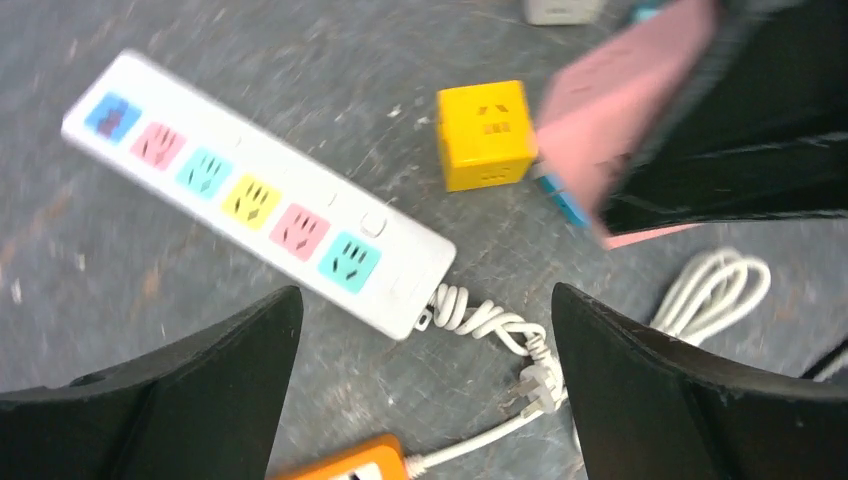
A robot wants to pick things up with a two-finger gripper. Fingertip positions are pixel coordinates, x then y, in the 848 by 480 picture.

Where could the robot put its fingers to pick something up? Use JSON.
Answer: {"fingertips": [[667, 261], [739, 326]]}

